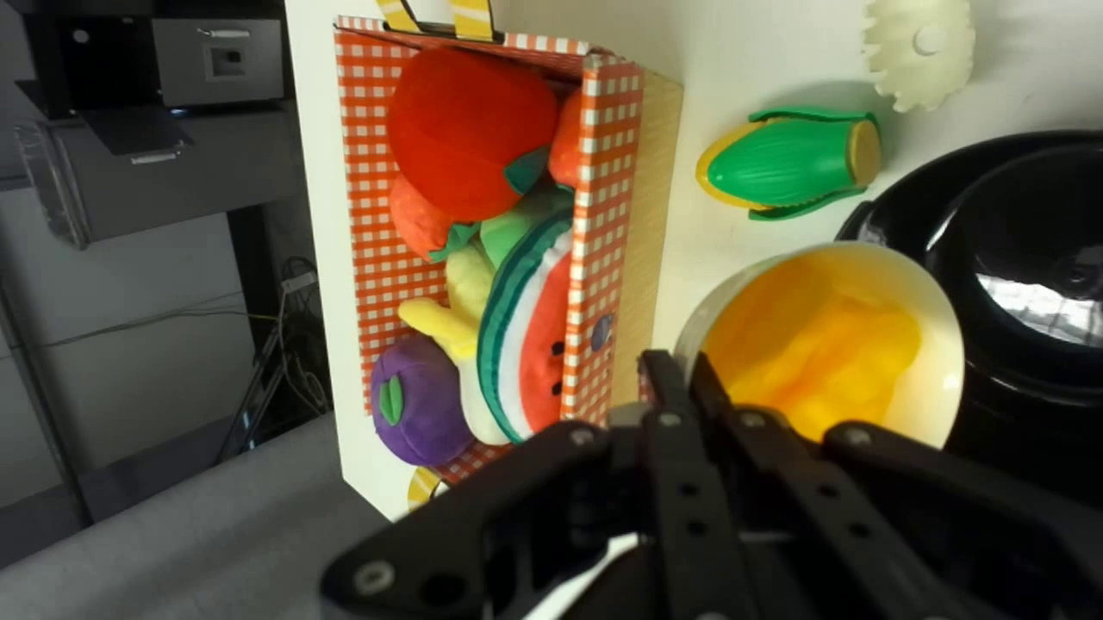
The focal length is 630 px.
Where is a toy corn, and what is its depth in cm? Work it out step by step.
Pixel: (784, 163)
Edges: (697, 164), (881, 164)
Span in pixels = 881 - 697 = 184 px
Physical span ≈ 7.6 cm
Depth = focal length · physical span / span in pixels = 630 · 7.6 / 184 = 26.0 cm
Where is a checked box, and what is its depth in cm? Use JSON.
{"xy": [607, 225], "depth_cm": 28.5}
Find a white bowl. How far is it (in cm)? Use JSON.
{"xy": [938, 378], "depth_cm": 18.6}
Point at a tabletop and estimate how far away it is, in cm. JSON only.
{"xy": [757, 60], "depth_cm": 29.0}
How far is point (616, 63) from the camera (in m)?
0.249
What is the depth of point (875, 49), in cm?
24.4
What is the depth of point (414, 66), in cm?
29.6
